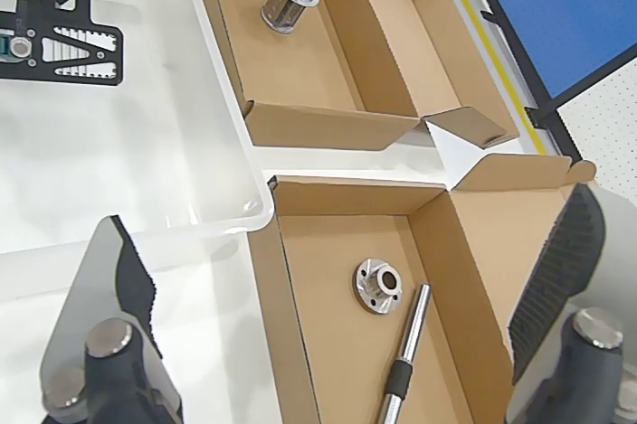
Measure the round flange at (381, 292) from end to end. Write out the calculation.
True size ≈ 5.3 cm
Edges: (365, 259), (390, 310)
Apparent size = √((390 - 365)² + (310 - 259)²) = 57 px
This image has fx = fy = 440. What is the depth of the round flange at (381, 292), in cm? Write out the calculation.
Depth = focal length × true size / apparent size = 440 × 5.3 / 57 = 40.9 cm
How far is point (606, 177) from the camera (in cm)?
206.5
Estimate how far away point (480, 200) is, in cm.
46.8
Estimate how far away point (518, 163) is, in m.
0.49
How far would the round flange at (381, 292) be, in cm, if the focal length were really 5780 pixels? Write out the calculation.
Depth = focal length × true size / apparent size = 5780 × 5.3 / 57 = 537.4 cm
